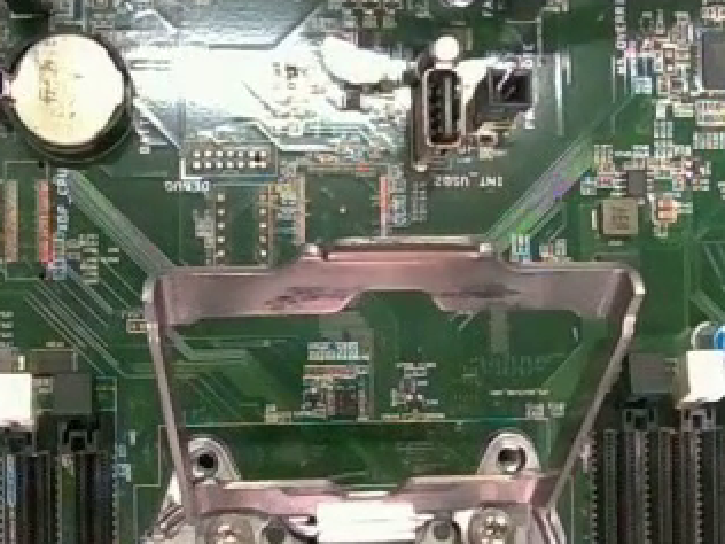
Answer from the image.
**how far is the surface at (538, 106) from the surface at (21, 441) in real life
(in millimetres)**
Around 113 millimetres.

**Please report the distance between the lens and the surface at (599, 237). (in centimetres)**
17.5 centimetres, roughly.

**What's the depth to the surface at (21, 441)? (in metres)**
0.153 metres.

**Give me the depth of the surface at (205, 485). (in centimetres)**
Estimated at 16.0 centimetres.

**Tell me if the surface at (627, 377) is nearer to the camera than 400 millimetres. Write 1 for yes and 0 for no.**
1

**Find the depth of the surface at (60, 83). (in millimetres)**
163 millimetres or so.

